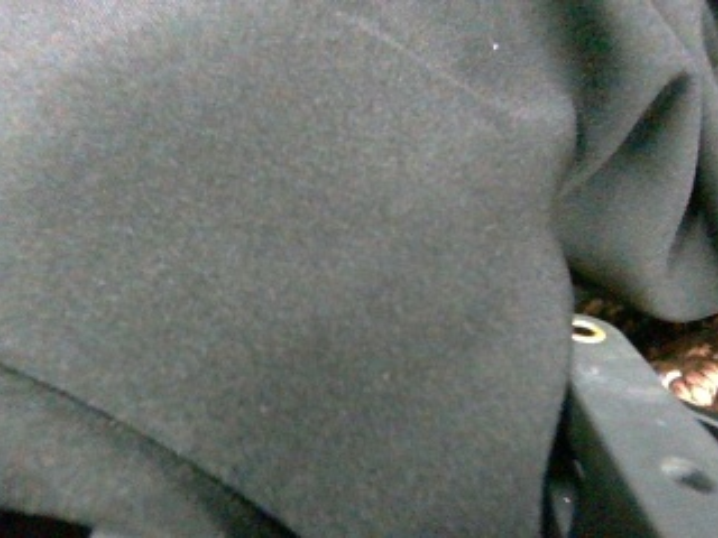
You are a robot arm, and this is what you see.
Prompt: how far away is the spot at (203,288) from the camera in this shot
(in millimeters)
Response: Around 56 millimeters.

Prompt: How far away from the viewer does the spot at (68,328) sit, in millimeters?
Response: Approximately 50 millimeters.

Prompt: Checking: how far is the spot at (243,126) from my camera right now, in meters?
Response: 0.062 meters, roughly.

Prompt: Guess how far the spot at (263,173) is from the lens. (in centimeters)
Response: The camera is 6.2 centimeters from the spot at (263,173).

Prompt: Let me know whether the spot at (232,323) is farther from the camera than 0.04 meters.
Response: yes

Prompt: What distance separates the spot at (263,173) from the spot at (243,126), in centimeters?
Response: Somewhere around 0.7 centimeters.

